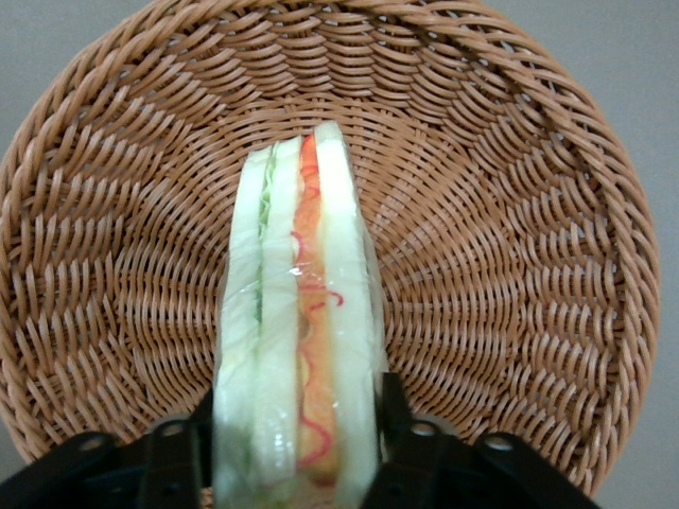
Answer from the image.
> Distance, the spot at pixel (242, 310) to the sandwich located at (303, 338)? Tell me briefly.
Just about 2.3 cm.
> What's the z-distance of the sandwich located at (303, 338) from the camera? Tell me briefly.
Depth: 12.4 cm.
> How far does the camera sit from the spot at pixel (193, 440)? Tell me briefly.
That's 11.1 cm.
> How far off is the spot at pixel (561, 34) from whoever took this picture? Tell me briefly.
The spot at pixel (561, 34) sits about 20.7 cm away.
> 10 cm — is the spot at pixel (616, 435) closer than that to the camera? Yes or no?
No
